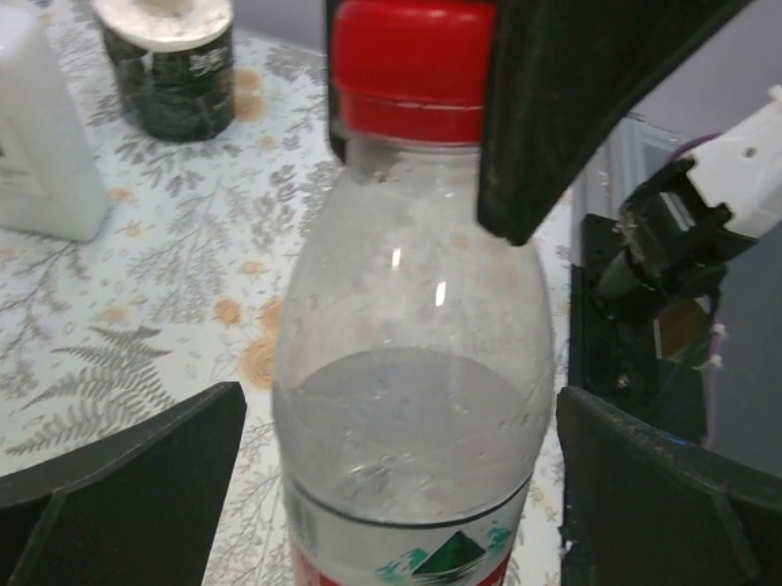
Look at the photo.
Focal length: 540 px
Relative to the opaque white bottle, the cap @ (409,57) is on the right in the image.
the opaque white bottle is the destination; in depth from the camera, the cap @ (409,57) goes farther
